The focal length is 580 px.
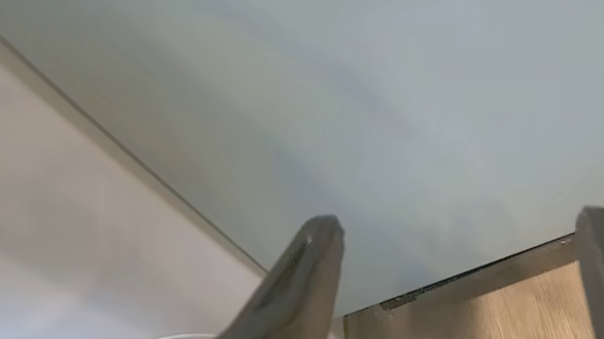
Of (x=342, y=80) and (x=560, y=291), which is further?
(x=560, y=291)

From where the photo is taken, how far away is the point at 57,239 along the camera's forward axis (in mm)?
381

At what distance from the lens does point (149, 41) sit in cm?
27.9

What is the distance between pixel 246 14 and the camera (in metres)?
0.268

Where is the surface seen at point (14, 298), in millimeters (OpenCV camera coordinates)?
(-180, 83, 426)

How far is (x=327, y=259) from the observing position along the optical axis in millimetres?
99

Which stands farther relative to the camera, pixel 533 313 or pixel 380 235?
pixel 533 313

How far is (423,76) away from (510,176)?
0.357 feet

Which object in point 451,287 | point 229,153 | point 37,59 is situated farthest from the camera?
point 451,287

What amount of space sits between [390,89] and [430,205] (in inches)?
4.23

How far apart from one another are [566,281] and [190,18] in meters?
0.386

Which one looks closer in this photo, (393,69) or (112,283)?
(393,69)

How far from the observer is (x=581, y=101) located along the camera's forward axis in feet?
1.014

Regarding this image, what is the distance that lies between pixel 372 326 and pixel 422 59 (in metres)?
0.332

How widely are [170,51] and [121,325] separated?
0.252 metres

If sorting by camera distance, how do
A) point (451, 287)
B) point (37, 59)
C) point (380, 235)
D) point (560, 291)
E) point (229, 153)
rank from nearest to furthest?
1. point (37, 59)
2. point (229, 153)
3. point (380, 235)
4. point (560, 291)
5. point (451, 287)

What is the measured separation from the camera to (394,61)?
28.7 cm

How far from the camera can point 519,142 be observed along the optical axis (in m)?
0.333

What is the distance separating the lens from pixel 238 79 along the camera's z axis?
0.295 m

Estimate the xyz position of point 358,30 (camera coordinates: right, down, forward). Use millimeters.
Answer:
(27, -66, 274)

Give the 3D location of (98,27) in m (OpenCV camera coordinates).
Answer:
(-0.084, -0.061, 0.273)

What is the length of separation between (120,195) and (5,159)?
57 mm

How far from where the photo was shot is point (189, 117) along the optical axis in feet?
1.023
